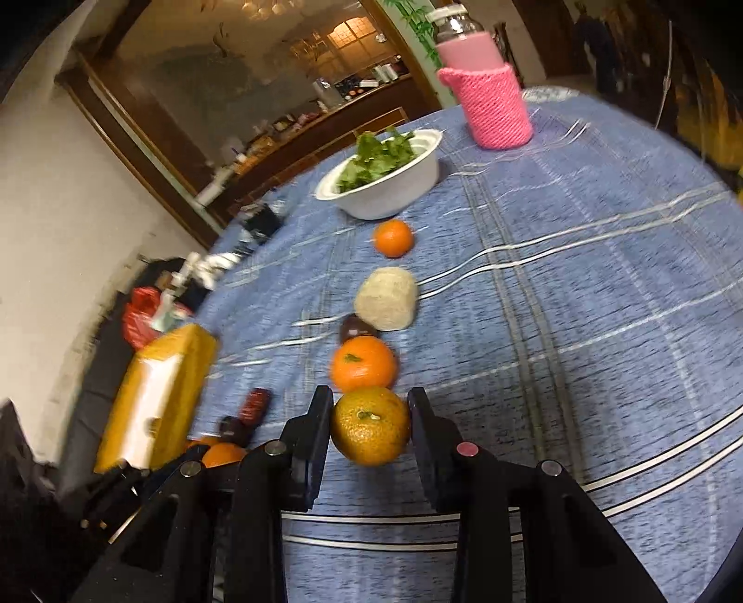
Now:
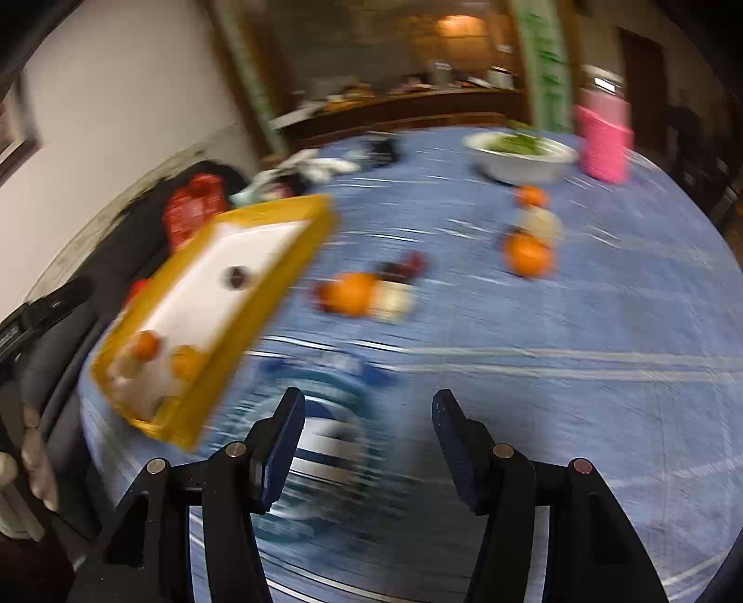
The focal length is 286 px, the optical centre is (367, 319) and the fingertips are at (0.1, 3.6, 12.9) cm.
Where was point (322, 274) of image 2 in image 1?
[203, 419]
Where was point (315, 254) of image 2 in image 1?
[202, 391]
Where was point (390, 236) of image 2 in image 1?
[247, 362]
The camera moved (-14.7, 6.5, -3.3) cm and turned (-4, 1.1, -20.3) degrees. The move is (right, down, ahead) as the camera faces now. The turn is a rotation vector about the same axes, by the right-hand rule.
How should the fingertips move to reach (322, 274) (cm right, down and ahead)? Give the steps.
Same point in image 1: (203, 419)
Lens distortion: too large to triangulate
Estimated depth ≈ 27.3 cm
Right of the camera = (x - centre x) × depth / focal length = (322 - 367) × 27.3 / 286 = -4.3 cm
Down from the camera = (y - centre y) × depth / focal length = (274 - 319) × 27.3 / 286 = -4.3 cm
Offset = (right, down, depth) - fingertips = (-4.3, -4.3, 27.3) - (0.1, 3.6, 12.9) = (-4.4, -7.9, 14.4) cm
Would the fingertips close on that exact spot? no
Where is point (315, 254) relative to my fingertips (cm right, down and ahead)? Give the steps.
Same point in image 1: (202, 391)
Lens distortion: too large to triangulate
Estimated depth ≈ 29.8 cm
Right of the camera ≈ -5.6 cm
Down from the camera ≈ -7.0 cm
Offset = (right, down, depth) - fingertips = (-5.6, -7.0, 29.8) - (0.1, 3.6, 12.9) = (-5.7, -10.6, 16.9) cm
Would the fingertips close on that exact spot? no
